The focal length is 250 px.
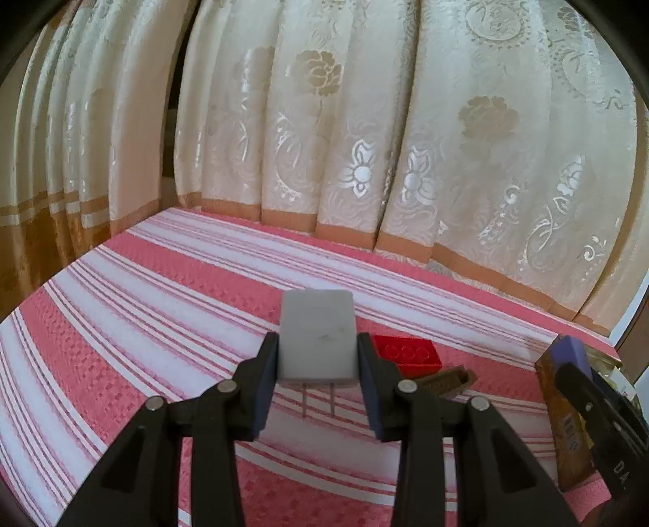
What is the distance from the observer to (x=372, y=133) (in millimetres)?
280

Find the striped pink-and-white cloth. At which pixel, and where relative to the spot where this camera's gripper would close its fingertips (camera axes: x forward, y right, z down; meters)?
(162, 324), offset (0.061, -0.142, 0.008)

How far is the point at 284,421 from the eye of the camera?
0.485ft

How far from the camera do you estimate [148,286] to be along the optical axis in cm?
22.7

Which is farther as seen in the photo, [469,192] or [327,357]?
[469,192]

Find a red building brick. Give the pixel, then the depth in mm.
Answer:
(407, 352), 192 mm

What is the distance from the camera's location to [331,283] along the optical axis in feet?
0.968

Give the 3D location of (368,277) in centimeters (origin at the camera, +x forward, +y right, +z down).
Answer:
(32.2, 6.6, -0.1)

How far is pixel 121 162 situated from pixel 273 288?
316 mm

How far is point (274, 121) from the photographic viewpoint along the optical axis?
1.005 ft

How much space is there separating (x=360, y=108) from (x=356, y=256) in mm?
214

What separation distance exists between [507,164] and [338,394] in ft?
1.208

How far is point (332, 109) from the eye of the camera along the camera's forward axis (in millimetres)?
287

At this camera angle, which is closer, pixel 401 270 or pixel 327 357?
pixel 327 357

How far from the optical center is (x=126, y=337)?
0.549 feet

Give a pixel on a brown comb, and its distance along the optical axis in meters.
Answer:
(444, 382), 0.176 meters

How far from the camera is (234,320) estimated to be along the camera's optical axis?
218 mm

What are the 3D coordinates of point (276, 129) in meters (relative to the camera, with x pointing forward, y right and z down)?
(0.314, -0.060, -0.217)

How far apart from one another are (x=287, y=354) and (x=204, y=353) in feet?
0.355

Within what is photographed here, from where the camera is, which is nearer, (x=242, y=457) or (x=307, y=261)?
(x=242, y=457)

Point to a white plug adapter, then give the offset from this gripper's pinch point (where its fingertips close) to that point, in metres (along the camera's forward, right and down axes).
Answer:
(317, 336), offset (-0.017, 0.000, -0.007)
